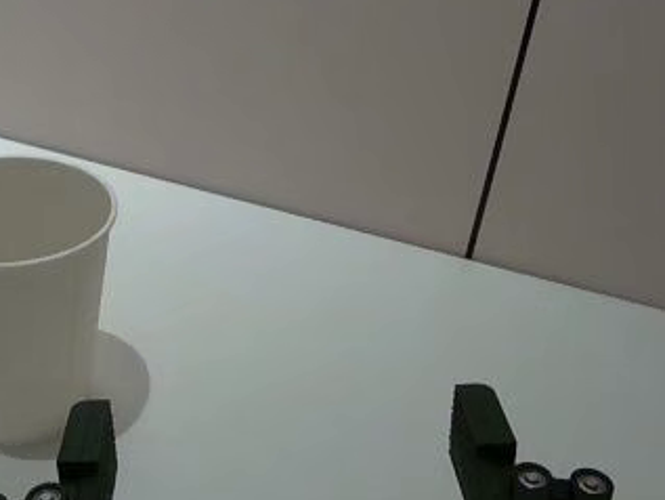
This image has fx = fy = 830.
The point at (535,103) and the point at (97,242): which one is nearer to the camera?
point at (97,242)
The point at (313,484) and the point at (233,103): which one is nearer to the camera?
point at (313,484)
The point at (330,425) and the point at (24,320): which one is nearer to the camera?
point at (24,320)
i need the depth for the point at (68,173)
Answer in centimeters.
37.3
